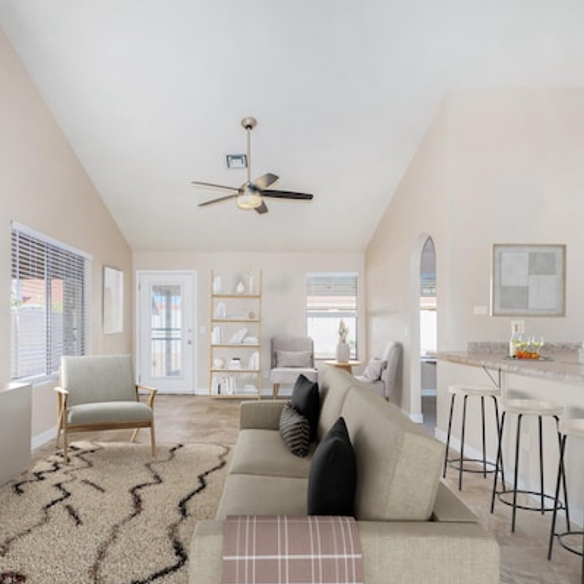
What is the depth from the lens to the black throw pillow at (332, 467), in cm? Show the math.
Edge pixels: (339, 417), (336, 516)
Real size across the line of sight ≈ 33.7 cm
Size in pixels = √((339 - 336)² + (516 - 417)²) = 99 px
Focal length ≈ 510 px
Depth = focal length · real size / size in pixels = 510 · 33.7 / 99 = 173.6 cm
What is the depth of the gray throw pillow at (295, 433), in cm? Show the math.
Edge pixels: (283, 407), (308, 454)
Real size across the line of sight ≈ 31.4 cm
Size in pixels = √((308 - 283)² + (454 - 407)²) = 53 px
Depth = focal length · real size / size in pixels = 510 · 31.4 / 53 = 302.2 cm
